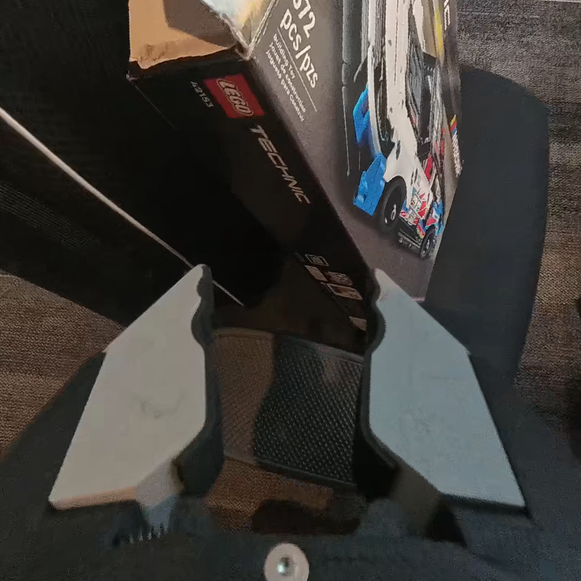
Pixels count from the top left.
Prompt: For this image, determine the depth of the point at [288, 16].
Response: 0.150 m

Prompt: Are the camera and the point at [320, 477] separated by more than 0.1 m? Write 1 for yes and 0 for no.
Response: 1

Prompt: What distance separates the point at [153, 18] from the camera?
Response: 0.157 m

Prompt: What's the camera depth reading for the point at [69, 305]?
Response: 0.974 m

